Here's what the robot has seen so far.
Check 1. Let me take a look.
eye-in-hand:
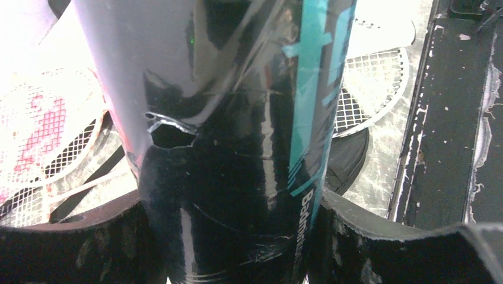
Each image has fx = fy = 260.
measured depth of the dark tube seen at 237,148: 6.1 centimeters
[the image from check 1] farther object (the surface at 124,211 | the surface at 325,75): the surface at 124,211
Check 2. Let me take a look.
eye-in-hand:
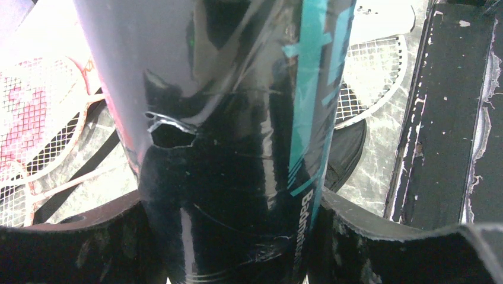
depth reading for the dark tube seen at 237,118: 5.7 centimeters
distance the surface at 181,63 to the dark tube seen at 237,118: 1.6 centimeters
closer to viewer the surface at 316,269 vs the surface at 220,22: the surface at 220,22
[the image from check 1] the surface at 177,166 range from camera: 6.4 centimeters
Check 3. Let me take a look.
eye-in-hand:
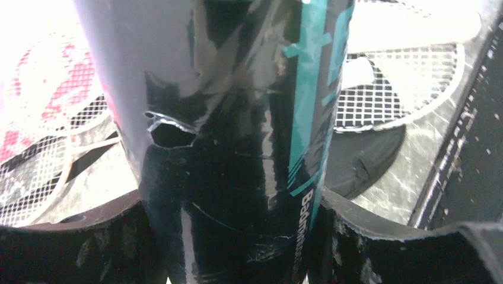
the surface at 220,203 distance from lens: 6.9 centimeters
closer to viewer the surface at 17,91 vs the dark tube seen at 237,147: the dark tube seen at 237,147
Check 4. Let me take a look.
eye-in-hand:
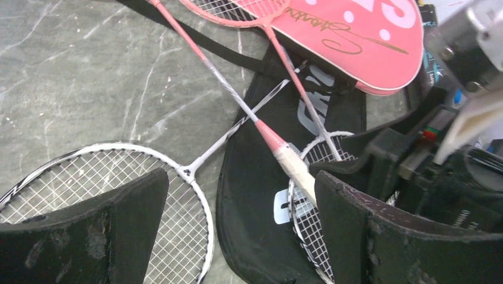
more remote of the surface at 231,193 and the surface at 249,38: the surface at 249,38
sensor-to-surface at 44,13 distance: 27.9 centimeters
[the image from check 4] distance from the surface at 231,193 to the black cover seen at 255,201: 3.4 centimeters
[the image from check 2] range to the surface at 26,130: 37.4 centimeters
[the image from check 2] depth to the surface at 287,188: 7.1 centimeters
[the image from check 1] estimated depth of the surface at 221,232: 7.3 centimeters
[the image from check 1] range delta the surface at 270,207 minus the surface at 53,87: -34.6 centimeters
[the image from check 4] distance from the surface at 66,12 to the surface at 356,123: 42.0 centimeters
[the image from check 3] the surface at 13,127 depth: 43.4 centimeters
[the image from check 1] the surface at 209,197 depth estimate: 6.7 centimeters
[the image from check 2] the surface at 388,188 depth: 27.4 centimeters
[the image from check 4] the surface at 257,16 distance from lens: 35.2 centimeters
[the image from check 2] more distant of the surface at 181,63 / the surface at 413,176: the surface at 413,176
